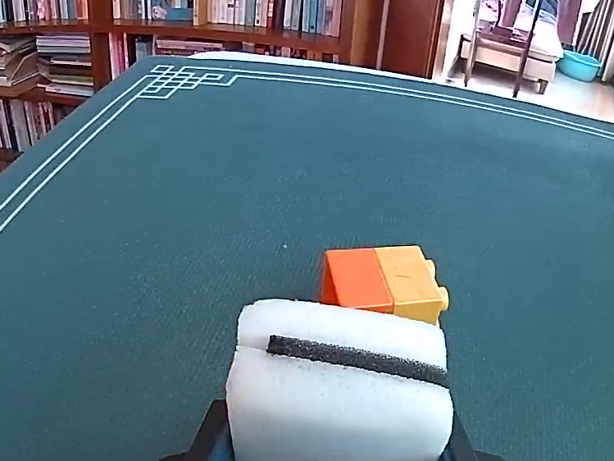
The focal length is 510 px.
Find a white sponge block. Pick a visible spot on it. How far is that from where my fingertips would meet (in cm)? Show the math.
Where the fingertips would meet: pixel (334, 412), depth ~ 13.1 cm
White sponge block: pixel (338, 426), depth ~ 9.4 cm
Ahead = object depth - fingertip depth = 9.4 - 13.1 = -3.7 cm
Right of the fingertips ~ 0.1 cm
Down from the fingertips ~ -0.7 cm
Distance = sqrt(ahead**2 + right**2 + down**2) = sqrt((-3.7)**2 + 0.1**2 + (-0.7)**2) = 3.8 cm
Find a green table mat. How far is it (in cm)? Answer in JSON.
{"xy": [579, 213], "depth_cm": 29.1}
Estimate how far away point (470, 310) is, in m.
0.223
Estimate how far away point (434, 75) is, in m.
1.310
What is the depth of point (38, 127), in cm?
159.8
